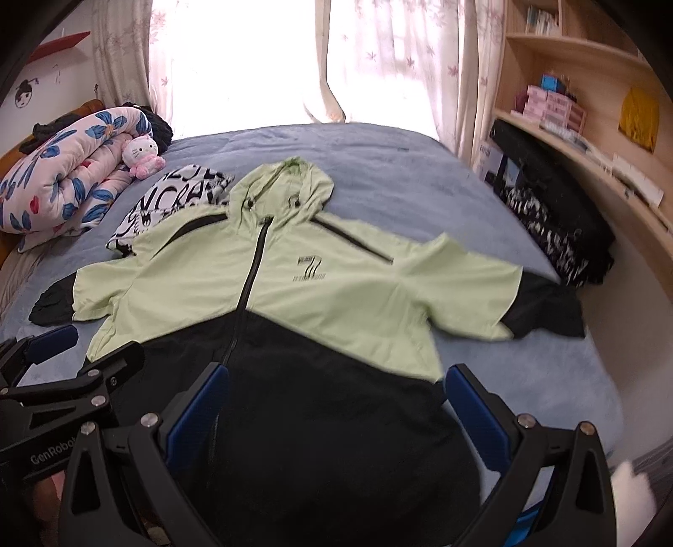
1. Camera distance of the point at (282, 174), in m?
Somewhere near 0.635 metres.
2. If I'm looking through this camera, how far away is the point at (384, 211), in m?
0.573 metres or so.
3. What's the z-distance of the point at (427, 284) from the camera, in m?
Depth: 0.404 metres.
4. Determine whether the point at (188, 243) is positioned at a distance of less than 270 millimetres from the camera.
no
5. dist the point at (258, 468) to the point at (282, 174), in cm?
Looks like 65.7 centimetres.
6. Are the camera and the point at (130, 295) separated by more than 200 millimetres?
yes
